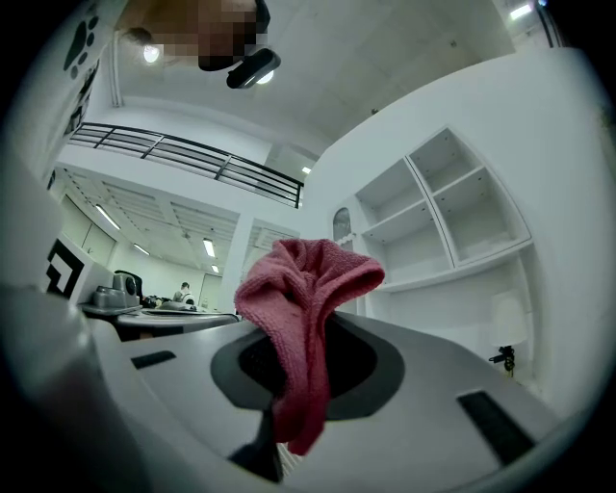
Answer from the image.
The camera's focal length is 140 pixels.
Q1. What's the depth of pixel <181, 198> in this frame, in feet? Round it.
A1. 6

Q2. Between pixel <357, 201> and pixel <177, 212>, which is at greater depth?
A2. pixel <177, 212>

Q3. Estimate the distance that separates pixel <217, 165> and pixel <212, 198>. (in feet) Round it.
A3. 3

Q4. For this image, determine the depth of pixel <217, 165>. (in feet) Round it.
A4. 8

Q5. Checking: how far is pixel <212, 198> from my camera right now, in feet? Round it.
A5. 7

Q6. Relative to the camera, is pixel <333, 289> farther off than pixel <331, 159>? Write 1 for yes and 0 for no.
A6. 0

